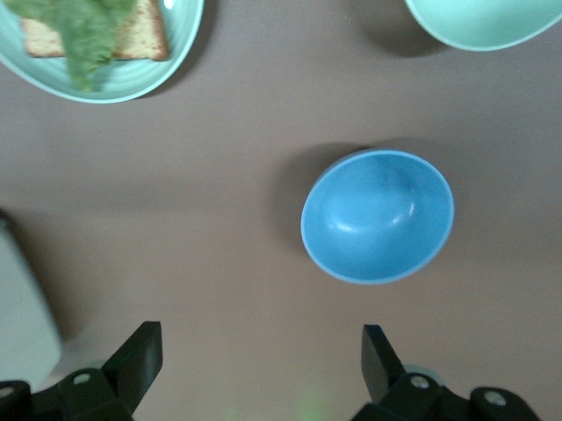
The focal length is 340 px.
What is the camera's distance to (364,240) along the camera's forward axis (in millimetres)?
354

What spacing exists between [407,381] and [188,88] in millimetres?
292

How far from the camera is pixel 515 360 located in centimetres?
44.9

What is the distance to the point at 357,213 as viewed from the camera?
1.143ft

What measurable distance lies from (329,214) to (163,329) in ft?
0.913

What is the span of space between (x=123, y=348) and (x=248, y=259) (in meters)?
0.270

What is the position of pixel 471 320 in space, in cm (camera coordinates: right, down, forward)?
(23.4, 13.3, 42.2)

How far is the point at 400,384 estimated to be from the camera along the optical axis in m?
0.104

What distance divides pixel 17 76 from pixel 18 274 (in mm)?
213

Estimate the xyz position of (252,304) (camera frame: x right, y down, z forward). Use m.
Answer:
(-0.039, 0.113, 0.425)

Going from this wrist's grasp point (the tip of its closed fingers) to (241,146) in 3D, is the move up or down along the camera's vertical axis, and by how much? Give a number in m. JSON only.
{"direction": "up", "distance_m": 0.128}

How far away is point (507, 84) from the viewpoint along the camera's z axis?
29.7 cm

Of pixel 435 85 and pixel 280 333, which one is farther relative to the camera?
pixel 280 333

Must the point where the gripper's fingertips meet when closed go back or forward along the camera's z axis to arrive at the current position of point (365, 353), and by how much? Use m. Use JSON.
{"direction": "back", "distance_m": 0.021}

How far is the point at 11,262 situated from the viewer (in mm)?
373

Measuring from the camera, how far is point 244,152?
335mm

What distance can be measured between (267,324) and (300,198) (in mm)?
184

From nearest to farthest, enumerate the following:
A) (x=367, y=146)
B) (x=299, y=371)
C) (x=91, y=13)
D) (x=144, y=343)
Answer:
(x=144, y=343) < (x=91, y=13) < (x=367, y=146) < (x=299, y=371)

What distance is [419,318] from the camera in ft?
1.392

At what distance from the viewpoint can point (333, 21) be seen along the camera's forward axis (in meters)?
0.280

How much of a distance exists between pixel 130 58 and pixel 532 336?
546 mm

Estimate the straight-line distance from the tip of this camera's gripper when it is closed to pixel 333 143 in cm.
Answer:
21.8

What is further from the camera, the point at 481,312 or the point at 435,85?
the point at 481,312

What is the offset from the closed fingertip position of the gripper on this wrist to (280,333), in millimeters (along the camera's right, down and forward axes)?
(6, 95, 282)

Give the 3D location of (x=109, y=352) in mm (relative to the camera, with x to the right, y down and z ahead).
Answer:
(-247, 196, 478)

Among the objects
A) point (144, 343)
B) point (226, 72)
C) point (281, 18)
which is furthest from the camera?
point (226, 72)

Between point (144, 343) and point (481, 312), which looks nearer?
point (144, 343)
